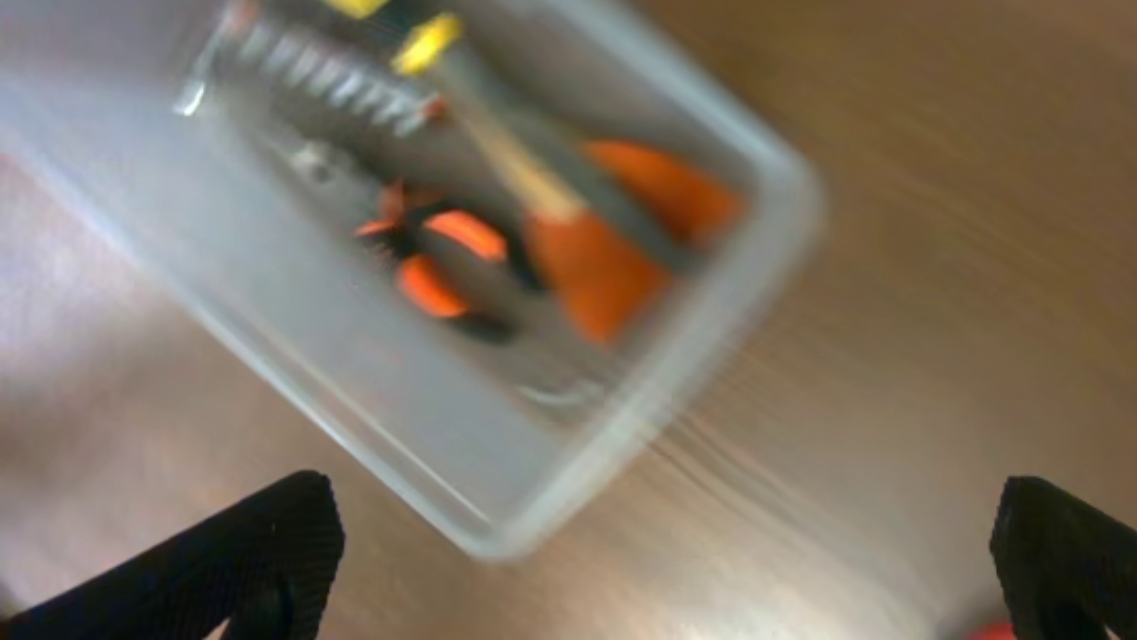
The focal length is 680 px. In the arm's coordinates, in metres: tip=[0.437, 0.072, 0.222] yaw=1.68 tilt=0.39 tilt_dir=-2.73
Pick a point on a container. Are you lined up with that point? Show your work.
Container: pixel (496, 431)
Spot straight below the gripper: (726, 304)
Error right in the picture: about -0.116 m
Error up in the picture: about -0.068 m
Picture right, in the arm's axes = (cos(yaw), sin(yaw)) = (cos(1.68), sin(1.68)) = (-0.109, 0.994)
Picture up, in the arm's axes = (-sin(yaw), cos(yaw)) = (-0.994, -0.109)
Move = error right * picture right + error up * picture up = -0.116 * (-0.109, 0.994) + (-0.068) * (-0.994, -0.109) = (0.080, -0.108) m
Goal = tip + move = (0.437, 0.072) + (0.080, -0.108) = (0.517, -0.036) m
Distance to move = sqrt(0.080^2 + (-0.108)^2) = 0.134 m
Lined up (within 0.02 m)? 0.134 >= 0.02, so no
